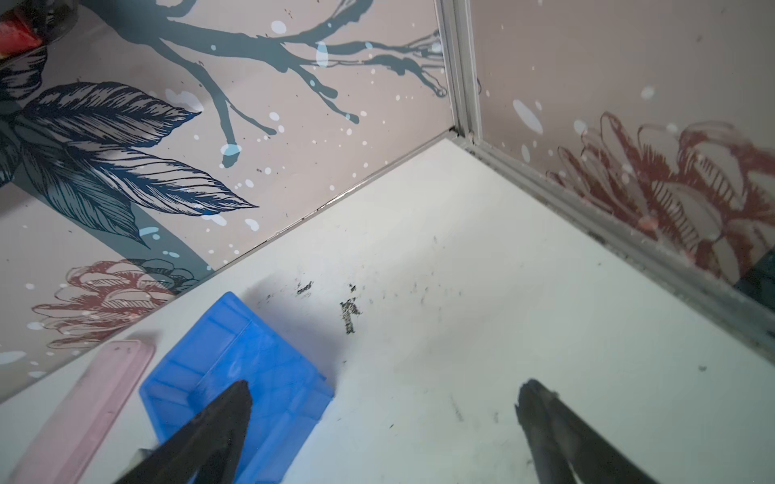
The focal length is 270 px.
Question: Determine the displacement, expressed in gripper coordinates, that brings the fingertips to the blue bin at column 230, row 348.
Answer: 20.9 centimeters left, then 20.7 centimeters down, then 20.9 centimeters forward

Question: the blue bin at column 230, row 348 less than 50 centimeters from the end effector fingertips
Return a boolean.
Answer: true

